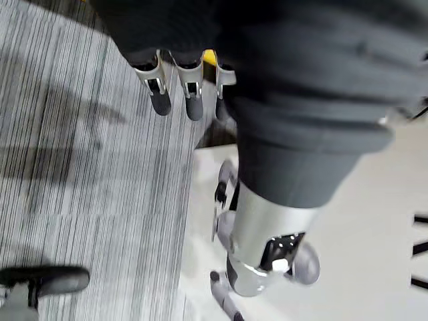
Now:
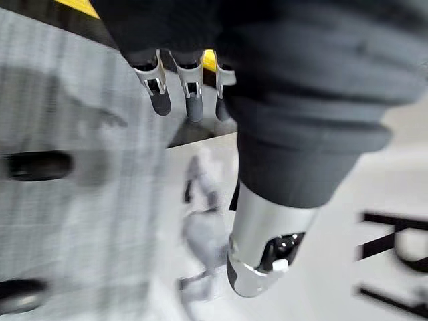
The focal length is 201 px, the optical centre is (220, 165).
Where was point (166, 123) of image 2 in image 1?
[195, 123]
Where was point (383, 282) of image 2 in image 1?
out of view
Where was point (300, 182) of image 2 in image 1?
on the gripper
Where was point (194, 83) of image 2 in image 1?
on the gripper
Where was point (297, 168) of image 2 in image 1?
on the gripper
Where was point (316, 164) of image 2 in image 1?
on the gripper
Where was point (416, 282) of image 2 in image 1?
out of view
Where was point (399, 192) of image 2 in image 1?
out of view
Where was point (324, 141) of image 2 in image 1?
on the gripper
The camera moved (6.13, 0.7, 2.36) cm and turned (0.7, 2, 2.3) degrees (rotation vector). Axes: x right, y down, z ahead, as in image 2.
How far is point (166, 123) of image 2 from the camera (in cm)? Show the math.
Same point in image 1: (195, 123)
Lens distortion: small
Corrected for the turn = (195, 123) rotated by (-0.7, -2, -2.3) degrees = (186, 127)
Shift in x = 186 − 166 = 20 px
Pixels from centre = 186 − 220 = -34 px
Depth = (focal length × move right − pixels from centre × move ahead) ÷ shift = (201 × 6.13 − (-34) × 2.36) ÷ 20 = (1232.13 − (-80.24)) ÷ 20 = 1312.37 ÷ 20 = 65.6 cm
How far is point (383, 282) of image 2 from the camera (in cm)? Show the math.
Same point in image 1: out of view, so can't triangulate
Depth ≈ 19.2 cm
